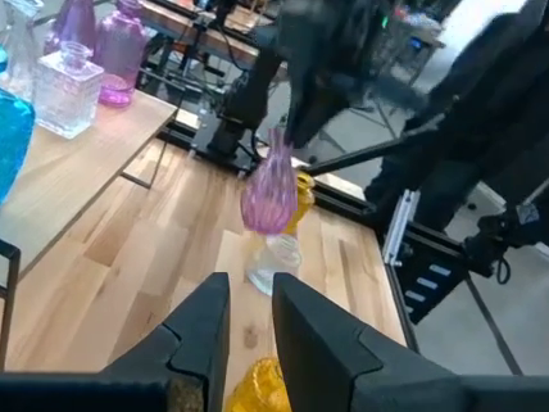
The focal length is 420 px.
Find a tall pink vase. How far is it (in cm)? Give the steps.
Location: (122, 31)
Edge pixels: (97, 43), (143, 56)
Size in the image = √((143 - 97)² + (56 - 43)²) = 48 px
Physical size ≈ 5.7 cm
Distance from the camera = focal length × physical size / size in the image = 420 × 5.7 / 48 = 49.9 cm
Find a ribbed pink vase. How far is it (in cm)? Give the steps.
Location: (271, 194)
Edge pixels: (255, 231), (290, 153)
Size in the image = √((290 - 255)² + (231 - 153)²) = 85 px
Physical size ≈ 8.8 cm
Distance from the camera = focal length × physical size / size in the image = 420 × 8.8 / 85 = 43.5 cm
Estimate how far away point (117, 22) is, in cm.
49.4
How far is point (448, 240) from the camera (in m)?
0.922
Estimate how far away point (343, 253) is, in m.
0.761
